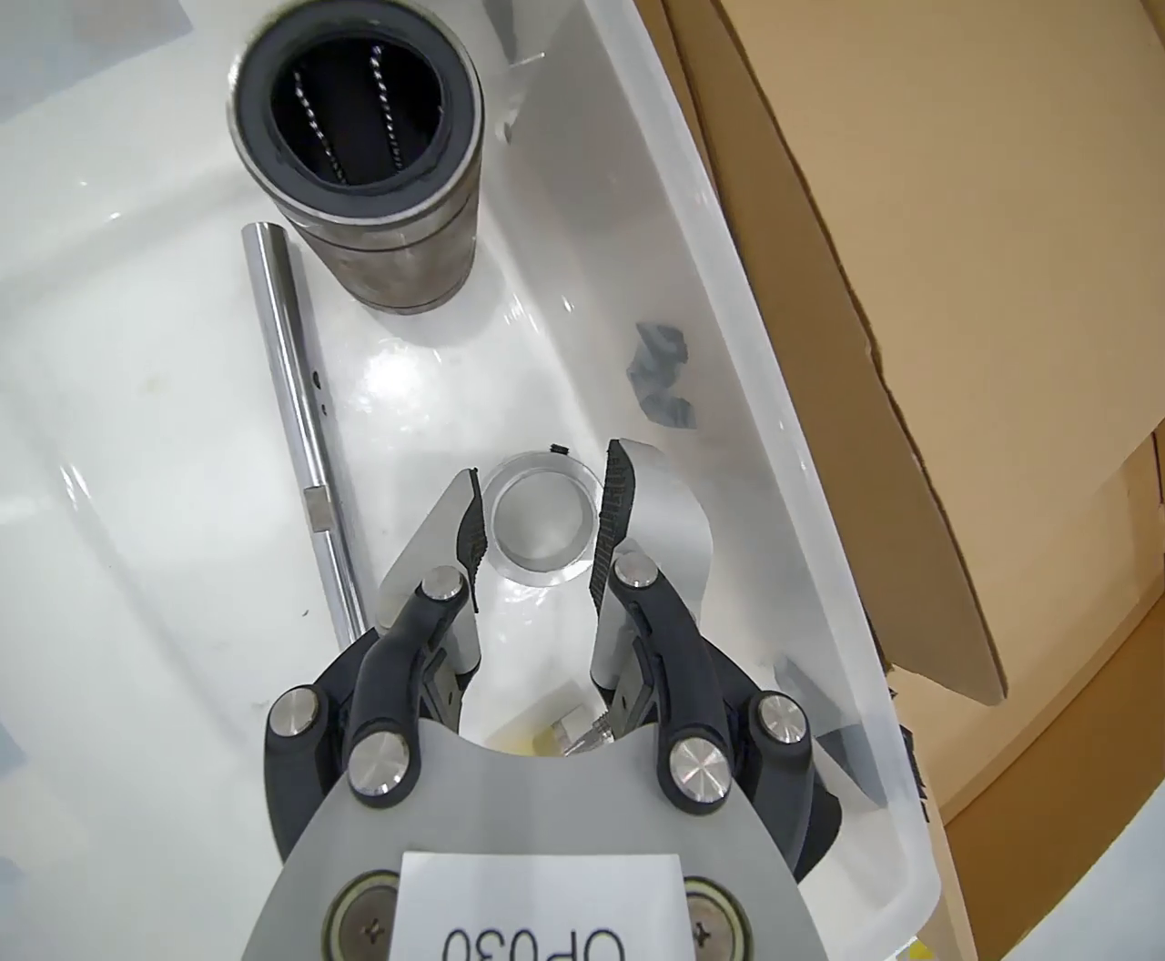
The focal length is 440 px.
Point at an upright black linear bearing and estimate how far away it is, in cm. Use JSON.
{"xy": [366, 165], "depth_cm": 11.3}
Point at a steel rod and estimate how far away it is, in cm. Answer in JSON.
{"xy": [296, 401], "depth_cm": 15.0}
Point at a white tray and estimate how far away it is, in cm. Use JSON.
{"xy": [729, 365], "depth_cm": 8.4}
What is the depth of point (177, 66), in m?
0.132
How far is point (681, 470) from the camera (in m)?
0.129
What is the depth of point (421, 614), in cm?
8.1
